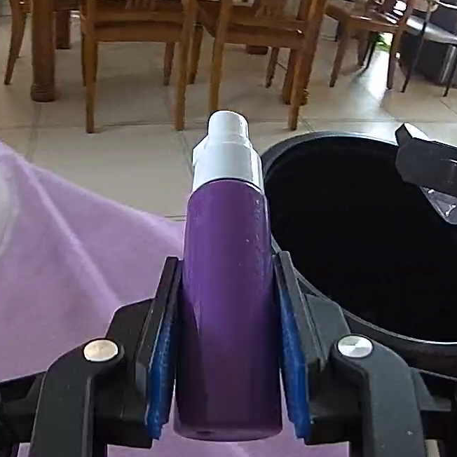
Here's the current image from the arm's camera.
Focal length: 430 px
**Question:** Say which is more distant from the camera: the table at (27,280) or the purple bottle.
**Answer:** The table.

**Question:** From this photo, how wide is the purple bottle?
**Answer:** 23 millimetres.

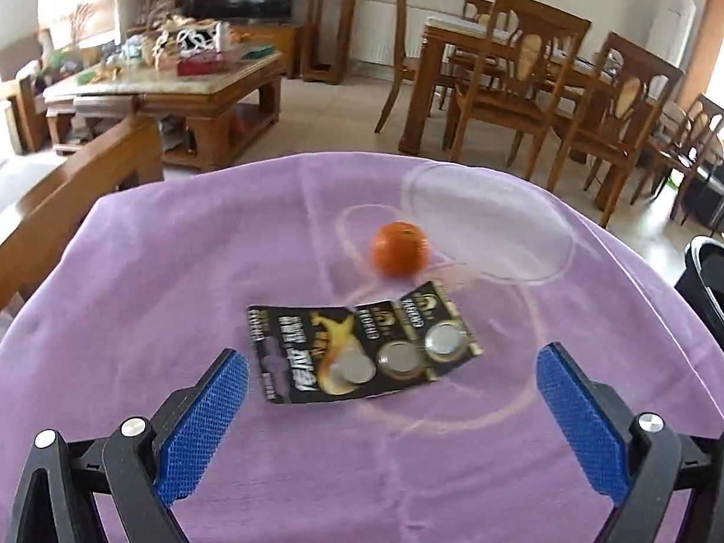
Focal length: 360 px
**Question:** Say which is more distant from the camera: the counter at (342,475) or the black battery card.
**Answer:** The black battery card.

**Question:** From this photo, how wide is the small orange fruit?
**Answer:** 40 millimetres.

